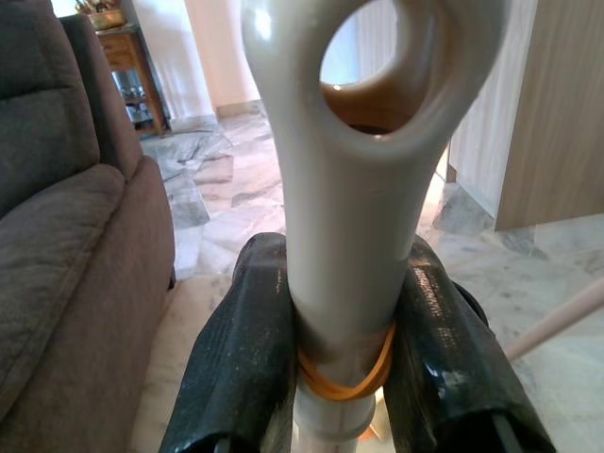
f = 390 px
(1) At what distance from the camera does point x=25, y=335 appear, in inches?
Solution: around 19.6 inches
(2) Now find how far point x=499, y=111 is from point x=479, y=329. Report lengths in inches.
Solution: around 54.9 inches
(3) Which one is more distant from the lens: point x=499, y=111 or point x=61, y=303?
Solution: point x=499, y=111
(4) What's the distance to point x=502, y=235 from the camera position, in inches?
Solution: around 53.8 inches
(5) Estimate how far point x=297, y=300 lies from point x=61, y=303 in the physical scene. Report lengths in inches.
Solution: around 25.2 inches
